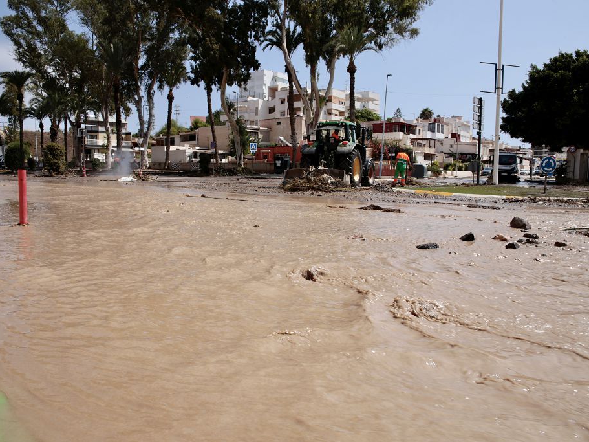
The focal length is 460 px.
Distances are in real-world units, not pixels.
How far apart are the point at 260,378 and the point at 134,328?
1099mm

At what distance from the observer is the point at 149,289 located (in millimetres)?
3991

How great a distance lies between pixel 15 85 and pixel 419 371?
49553 millimetres

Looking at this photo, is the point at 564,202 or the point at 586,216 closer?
the point at 586,216

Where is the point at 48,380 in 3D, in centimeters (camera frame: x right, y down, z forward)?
(-127, 82, 237)

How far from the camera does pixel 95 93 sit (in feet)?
160

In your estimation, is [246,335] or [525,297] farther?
[525,297]

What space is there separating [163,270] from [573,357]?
355cm

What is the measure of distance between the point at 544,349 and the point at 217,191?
16.9m

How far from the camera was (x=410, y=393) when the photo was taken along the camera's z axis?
2.41m

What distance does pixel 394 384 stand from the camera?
2.49 metres

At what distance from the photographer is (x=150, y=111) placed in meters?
44.0

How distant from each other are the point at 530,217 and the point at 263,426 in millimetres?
9979

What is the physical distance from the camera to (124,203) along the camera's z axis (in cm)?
1160

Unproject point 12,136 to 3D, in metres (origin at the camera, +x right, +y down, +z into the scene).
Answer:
(-44.02, -13.12, 71.79)

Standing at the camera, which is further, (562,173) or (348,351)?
(562,173)

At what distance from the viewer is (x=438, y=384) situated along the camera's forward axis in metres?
2.51

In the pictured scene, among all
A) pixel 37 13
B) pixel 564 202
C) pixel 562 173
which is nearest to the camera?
pixel 564 202

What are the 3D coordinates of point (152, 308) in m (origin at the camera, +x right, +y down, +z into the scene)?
(-1.08, 0.66, 3.51)

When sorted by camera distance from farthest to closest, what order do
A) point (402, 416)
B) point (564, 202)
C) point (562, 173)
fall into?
1. point (562, 173)
2. point (564, 202)
3. point (402, 416)

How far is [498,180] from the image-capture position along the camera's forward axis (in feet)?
110

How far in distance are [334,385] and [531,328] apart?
1.75 metres

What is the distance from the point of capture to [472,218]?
10.3 m
